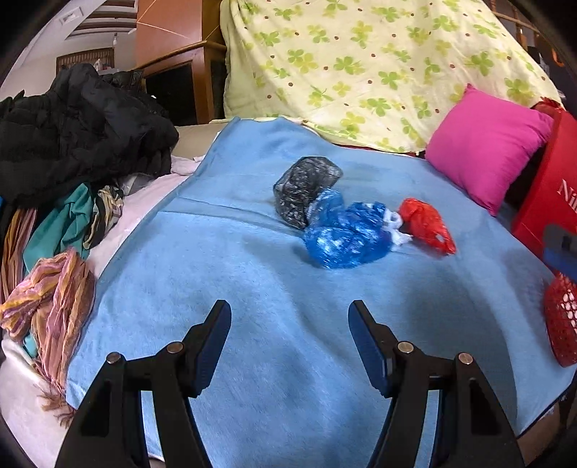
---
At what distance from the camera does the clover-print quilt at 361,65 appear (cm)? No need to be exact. Maybe 71 cm.
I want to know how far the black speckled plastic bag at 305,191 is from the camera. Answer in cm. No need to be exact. Its depth is about 33 cm.
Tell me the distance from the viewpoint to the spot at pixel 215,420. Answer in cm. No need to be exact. 14 cm or so.
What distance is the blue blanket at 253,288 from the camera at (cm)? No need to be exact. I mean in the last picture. Maybe 25 cm.
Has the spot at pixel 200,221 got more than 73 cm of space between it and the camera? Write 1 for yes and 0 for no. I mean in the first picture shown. 0
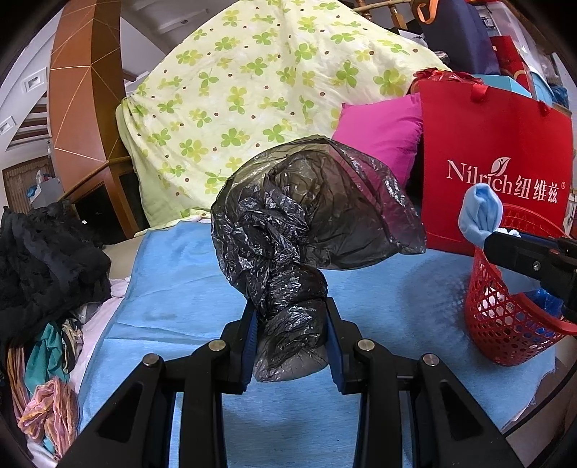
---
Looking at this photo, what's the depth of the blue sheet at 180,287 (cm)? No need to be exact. 53 cm or so.
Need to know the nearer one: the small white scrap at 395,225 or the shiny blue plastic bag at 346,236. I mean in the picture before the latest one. Going with the shiny blue plastic bag.
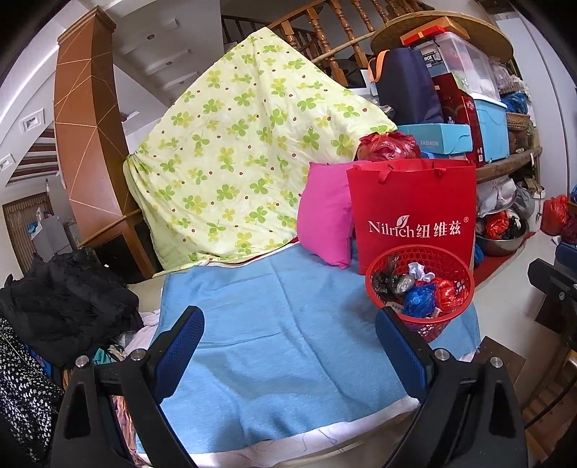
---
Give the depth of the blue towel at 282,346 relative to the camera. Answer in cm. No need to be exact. Maybe 56 cm.
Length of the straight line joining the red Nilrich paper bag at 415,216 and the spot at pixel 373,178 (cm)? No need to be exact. Estimated: 16 cm.
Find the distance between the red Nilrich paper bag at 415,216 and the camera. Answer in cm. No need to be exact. Looks like 54 cm.
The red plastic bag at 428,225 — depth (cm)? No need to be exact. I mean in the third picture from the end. About 27 cm.
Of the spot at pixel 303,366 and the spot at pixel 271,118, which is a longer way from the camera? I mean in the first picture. The spot at pixel 271,118 sits farther back.
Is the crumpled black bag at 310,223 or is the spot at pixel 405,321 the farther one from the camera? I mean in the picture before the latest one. The spot at pixel 405,321, by depth.
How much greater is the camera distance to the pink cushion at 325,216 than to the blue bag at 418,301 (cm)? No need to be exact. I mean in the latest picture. Around 47 cm deeper.
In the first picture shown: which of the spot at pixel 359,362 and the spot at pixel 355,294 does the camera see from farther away My answer is the spot at pixel 355,294.
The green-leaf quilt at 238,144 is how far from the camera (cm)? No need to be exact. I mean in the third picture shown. Maybe 123 cm.
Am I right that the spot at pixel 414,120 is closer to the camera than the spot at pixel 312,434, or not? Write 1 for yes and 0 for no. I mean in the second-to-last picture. 0
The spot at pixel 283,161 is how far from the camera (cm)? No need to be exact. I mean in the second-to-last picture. Maybe 10 cm.
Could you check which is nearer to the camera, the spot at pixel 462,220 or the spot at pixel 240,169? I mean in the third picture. The spot at pixel 462,220 is nearer the lens.
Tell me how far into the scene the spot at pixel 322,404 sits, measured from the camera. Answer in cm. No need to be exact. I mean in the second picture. Around 22 cm.
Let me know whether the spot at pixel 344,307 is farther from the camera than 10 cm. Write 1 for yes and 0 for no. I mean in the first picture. 1
